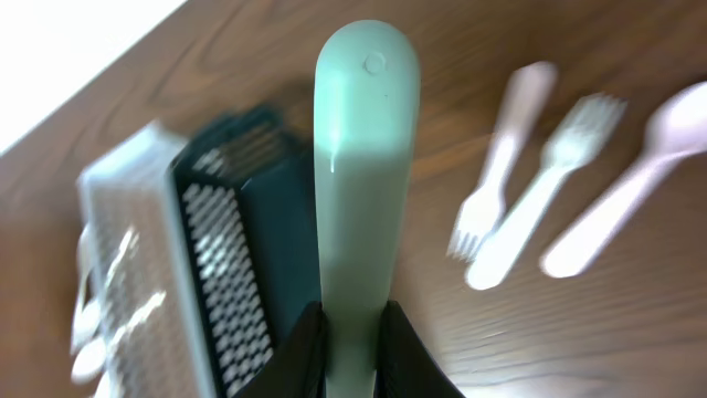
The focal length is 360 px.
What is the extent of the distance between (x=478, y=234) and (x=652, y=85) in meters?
0.157

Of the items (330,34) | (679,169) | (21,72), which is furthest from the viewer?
(21,72)

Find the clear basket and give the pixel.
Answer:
[122, 243]

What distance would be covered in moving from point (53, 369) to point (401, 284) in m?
0.525

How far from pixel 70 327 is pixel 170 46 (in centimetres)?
40.9

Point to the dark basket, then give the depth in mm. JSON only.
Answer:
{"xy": [260, 210], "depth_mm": 371}

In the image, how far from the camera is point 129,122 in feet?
1.593

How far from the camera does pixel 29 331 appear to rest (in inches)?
20.96

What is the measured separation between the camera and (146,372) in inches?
13.72

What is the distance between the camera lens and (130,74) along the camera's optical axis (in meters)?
0.496

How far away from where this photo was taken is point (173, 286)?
0.407 meters

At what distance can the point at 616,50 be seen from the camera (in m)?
0.258

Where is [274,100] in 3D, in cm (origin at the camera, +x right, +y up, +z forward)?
(-8.1, 10.5, 38.5)

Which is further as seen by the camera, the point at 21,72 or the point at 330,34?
the point at 21,72

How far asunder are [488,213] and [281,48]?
0.276 meters

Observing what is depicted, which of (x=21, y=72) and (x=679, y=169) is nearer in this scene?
(x=679, y=169)

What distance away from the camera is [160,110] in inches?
18.14

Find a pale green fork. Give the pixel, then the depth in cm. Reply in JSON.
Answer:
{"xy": [361, 166], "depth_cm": 6.4}

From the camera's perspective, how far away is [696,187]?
0.231 metres

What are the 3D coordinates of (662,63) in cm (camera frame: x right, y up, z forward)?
(21.6, 9.3, 24.6)
